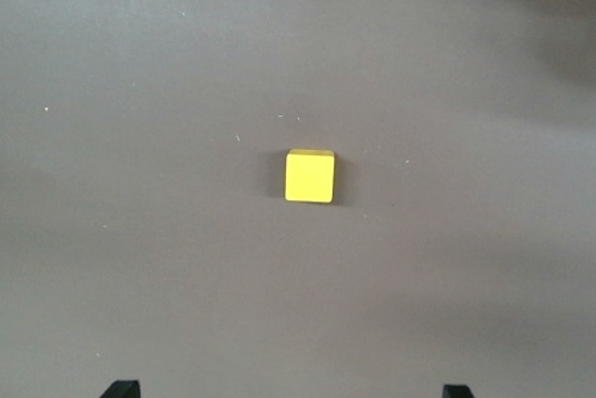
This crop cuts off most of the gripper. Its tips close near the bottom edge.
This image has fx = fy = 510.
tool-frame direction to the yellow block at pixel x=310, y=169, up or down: up
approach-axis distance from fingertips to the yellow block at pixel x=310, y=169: 15.0 in
